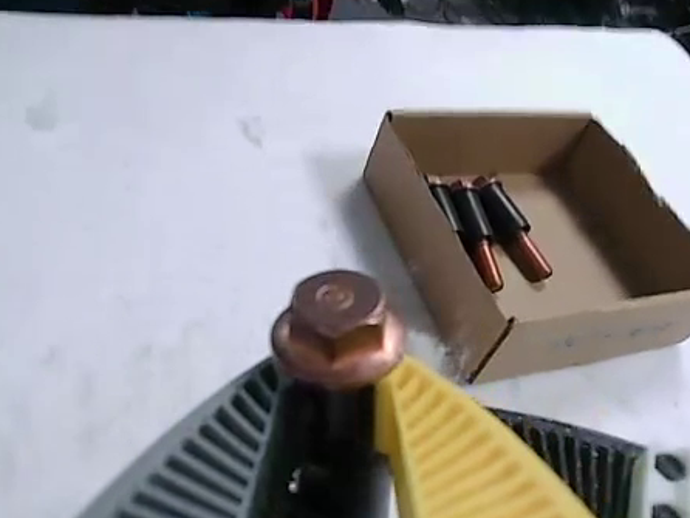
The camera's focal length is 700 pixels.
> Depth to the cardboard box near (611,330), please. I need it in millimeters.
336 mm
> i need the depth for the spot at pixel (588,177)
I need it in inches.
17.8 in
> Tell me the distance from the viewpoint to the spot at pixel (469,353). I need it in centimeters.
32.3 cm
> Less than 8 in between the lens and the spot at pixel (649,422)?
Nope
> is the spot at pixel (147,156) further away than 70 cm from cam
Nope
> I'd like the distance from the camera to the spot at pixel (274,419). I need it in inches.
4.2 in
